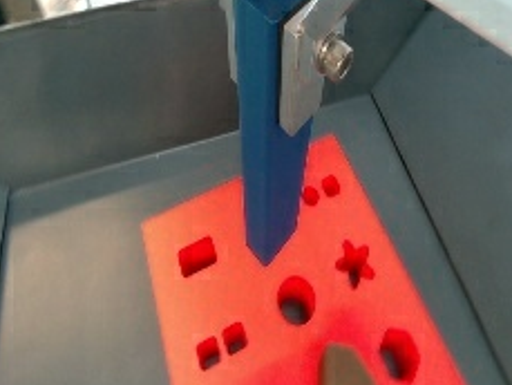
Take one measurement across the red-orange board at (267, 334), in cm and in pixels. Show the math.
Actual size ≈ 23.2 cm
Endpoints: (170, 379), (405, 271)
Size in pixels = √((405 - 170)² + (379 - 271)²) = 259 px
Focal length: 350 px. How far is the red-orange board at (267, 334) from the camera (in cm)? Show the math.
Depth = focal length · actual size / size in pixels = 350 · 23.2 / 259 = 31.4 cm
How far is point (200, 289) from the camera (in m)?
0.33
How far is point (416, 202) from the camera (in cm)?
43.2
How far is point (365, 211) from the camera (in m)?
0.37
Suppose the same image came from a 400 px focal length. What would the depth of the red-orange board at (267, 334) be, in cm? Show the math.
Depth = focal length · actual size / size in pixels = 400 · 23.2 / 259 = 35.8 cm
